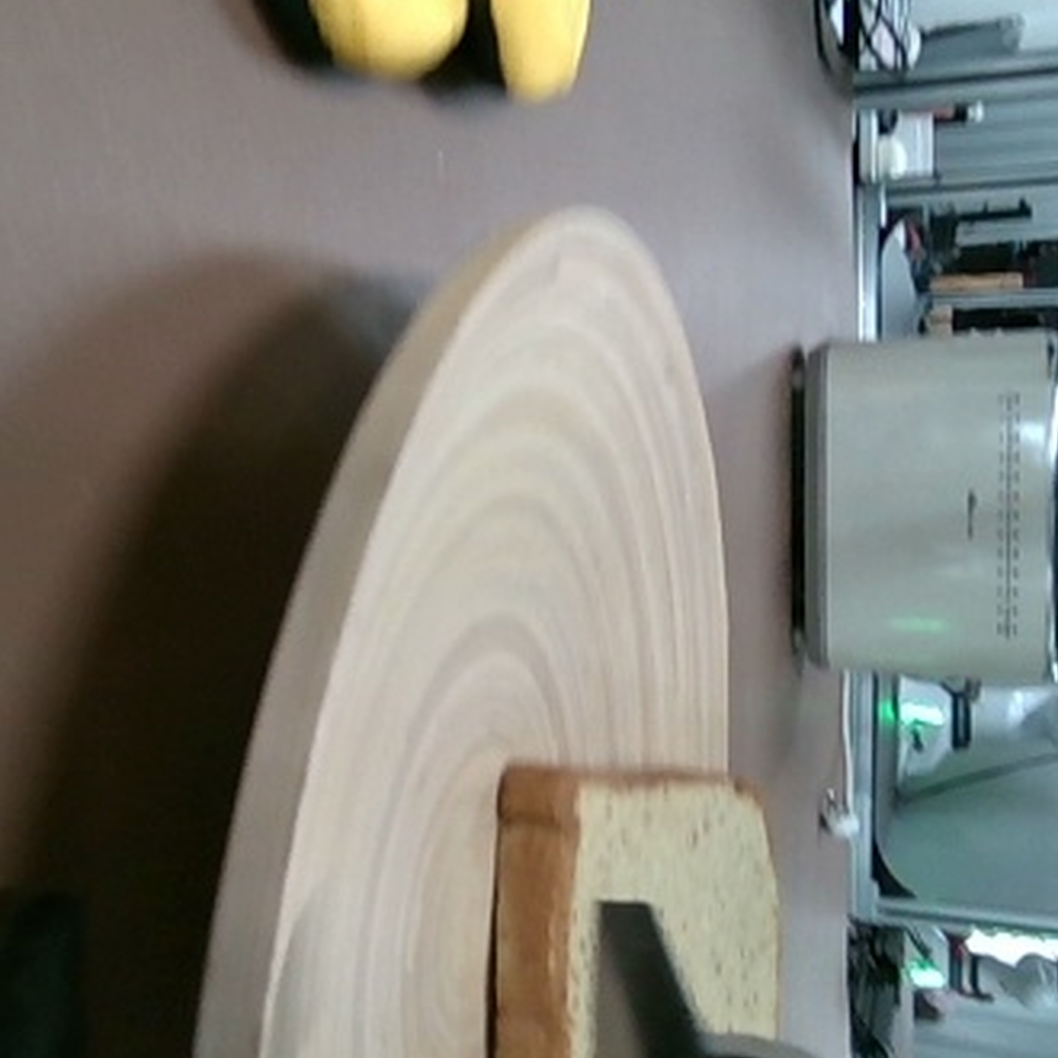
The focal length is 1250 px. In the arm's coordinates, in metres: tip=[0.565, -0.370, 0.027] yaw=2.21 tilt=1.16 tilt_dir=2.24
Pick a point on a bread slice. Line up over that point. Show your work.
Bread slice: pixel (668, 838)
Where the gripper would land: (295, 944)
Error right in the picture ≈ 0.146 m
Error up in the picture ≈ -0.031 m (measured parallel to the ground, though from here the point appears above the landing spot)
Picture right, in the arm's axes = (cos(yaw), sin(yaw)) = (cos(2.21), sin(2.21)) = (-0.597, 0.803)
Picture up, in the arm's axes = (-sin(yaw), cos(yaw)) = (-0.803, -0.597)
Move = error right × picture right + error up × picture up = 0.146 × (-0.597, 0.803) + (-0.031) × (-0.803, -0.597) = (-0.062, 0.136) m
New position = tip + move = (0.565, -0.370) + (-0.062, 0.136) = (0.503, -0.234) m
Distance to move = √((-0.062)² + 0.136²) = 0.149 m
Lined up before the move (within 0.02 m)? 0.149 ≥ 0.02, so no
